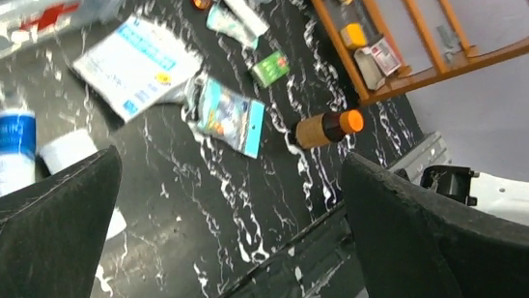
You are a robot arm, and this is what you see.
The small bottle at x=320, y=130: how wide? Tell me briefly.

The real-world width of the small bottle at x=320, y=130 is close to 0.039 metres.

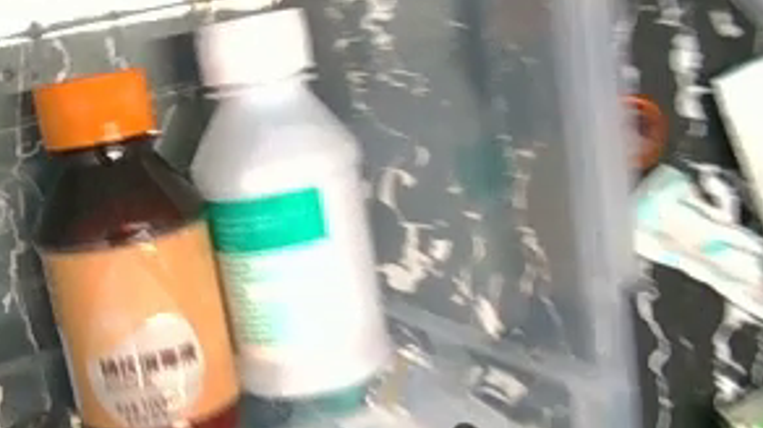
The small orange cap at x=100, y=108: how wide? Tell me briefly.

The real-world width of the small orange cap at x=100, y=108 is close to 0.016 metres.

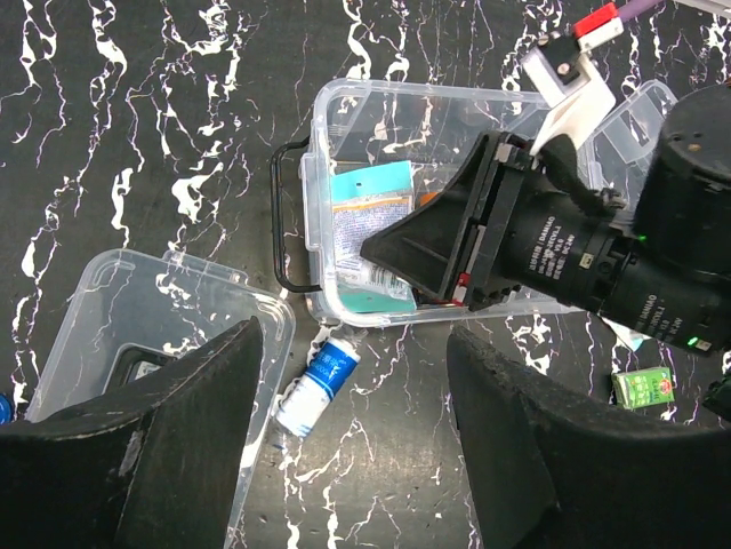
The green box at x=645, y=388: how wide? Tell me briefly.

The real-world width of the green box at x=645, y=388 is close to 0.034 metres.

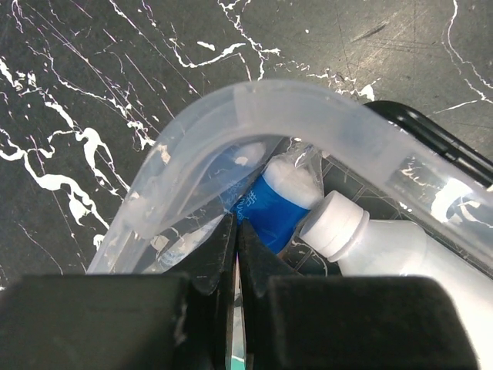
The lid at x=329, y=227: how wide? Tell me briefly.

The real-world width of the lid at x=329, y=227 is close to 0.020 metres.

